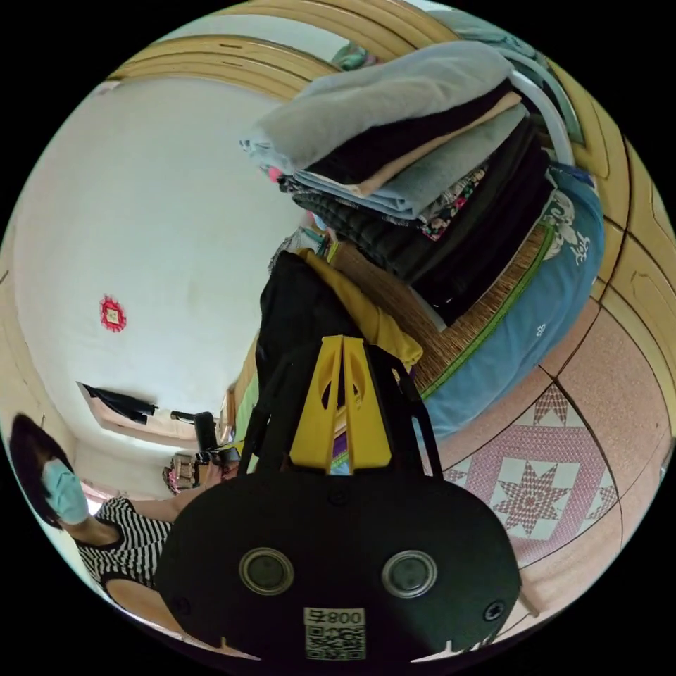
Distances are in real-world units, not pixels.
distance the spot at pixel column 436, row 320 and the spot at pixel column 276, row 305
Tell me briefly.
Approximately 42.6 centimetres.
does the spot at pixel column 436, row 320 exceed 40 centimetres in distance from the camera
nope
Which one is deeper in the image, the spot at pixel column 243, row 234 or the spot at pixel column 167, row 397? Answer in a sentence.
It's the spot at pixel column 167, row 397.
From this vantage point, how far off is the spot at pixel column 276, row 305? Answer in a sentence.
That's 54.4 centimetres.
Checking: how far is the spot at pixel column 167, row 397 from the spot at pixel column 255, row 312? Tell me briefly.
Looks like 141.9 centimetres.
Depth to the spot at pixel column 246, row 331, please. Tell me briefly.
135.3 centimetres from the camera.
